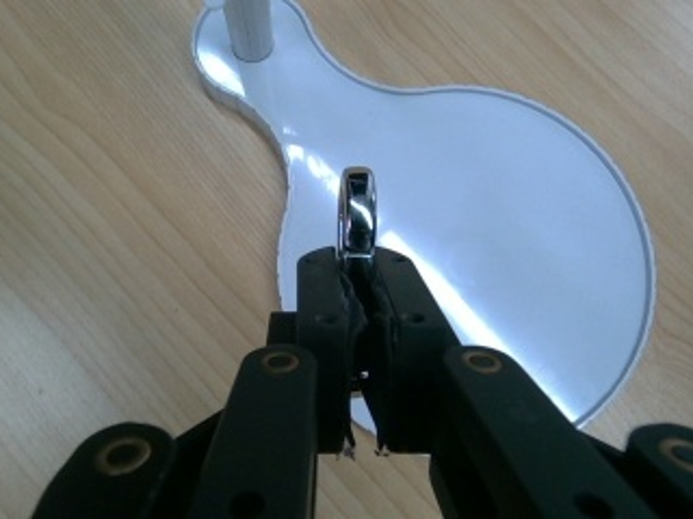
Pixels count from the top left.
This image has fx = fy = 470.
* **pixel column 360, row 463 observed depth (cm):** 21.2
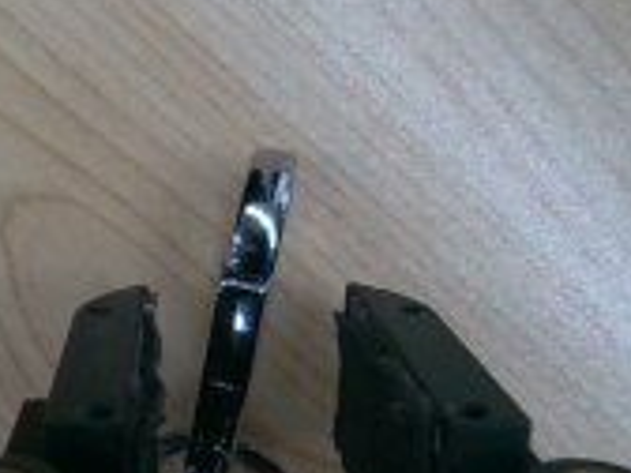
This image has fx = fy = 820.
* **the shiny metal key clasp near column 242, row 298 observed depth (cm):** 9.6
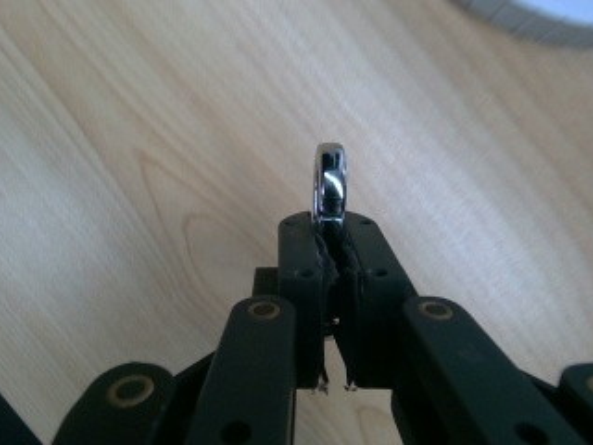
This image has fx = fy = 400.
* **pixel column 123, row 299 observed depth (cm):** 15.2
